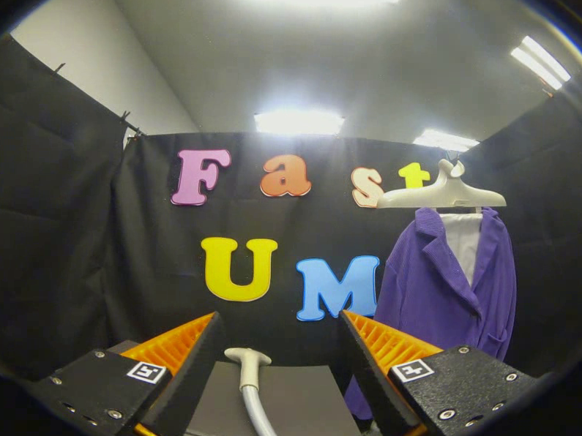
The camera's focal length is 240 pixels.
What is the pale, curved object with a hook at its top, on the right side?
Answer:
A clothes hanger
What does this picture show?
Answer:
A gripper with two orange-padded fingers faces a black curtain with colourful letters on it, with a garment on a hanger to the right and a pale hose-like tool below.
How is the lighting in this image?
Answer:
It is lit by bright ceiling lights that look overexposed.
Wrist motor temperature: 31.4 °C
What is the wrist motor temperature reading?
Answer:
The wrist motor temperature is 31.4 °C.
Give me the depth of the smooth white steamer hose at x=252, y=386. Report lengths in m.
Answer:
0.320m
